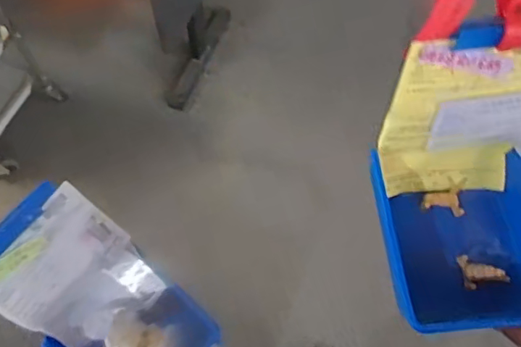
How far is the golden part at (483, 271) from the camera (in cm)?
48.1
